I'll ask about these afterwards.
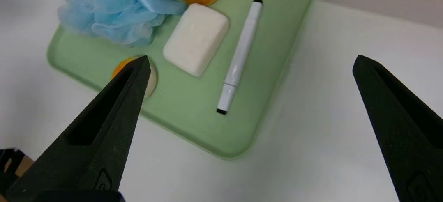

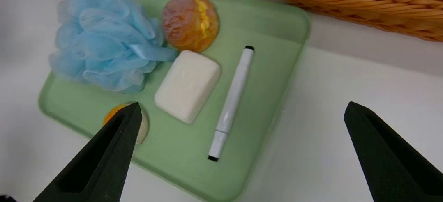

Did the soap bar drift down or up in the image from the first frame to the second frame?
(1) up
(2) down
2
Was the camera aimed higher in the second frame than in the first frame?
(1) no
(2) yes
2
